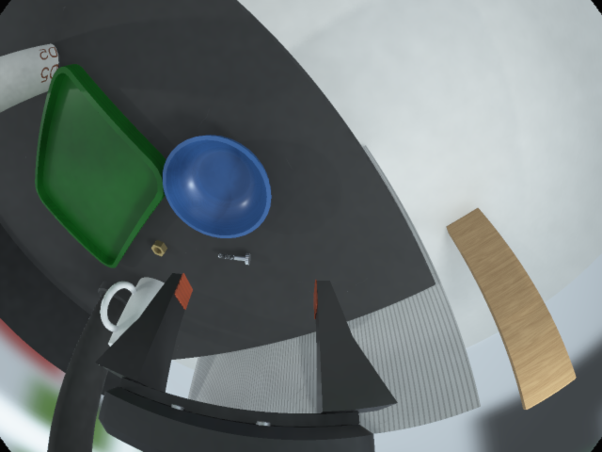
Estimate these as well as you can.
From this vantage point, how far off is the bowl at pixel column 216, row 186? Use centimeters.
About 17.8 centimeters.
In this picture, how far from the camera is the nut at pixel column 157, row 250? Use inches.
Close to 9.0 inches.
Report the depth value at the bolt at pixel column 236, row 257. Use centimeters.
Approximately 22.4 centimeters.
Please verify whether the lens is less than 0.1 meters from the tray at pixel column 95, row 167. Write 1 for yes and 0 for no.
0
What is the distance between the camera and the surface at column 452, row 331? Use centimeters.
Maybe 29.6 centimeters.
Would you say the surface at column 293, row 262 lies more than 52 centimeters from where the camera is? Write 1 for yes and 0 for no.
0
